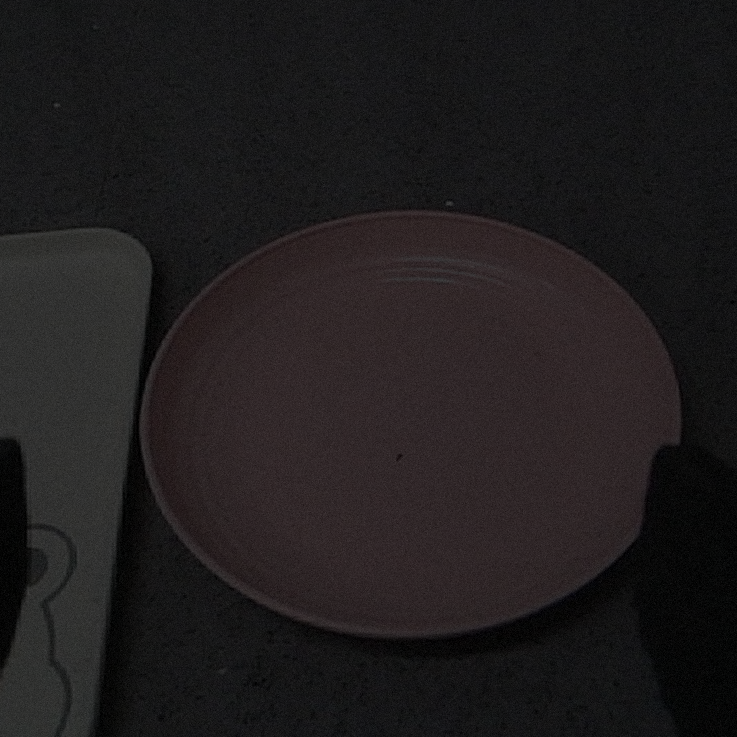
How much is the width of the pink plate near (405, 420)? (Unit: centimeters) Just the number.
19.7
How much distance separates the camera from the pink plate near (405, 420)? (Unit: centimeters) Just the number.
40.5
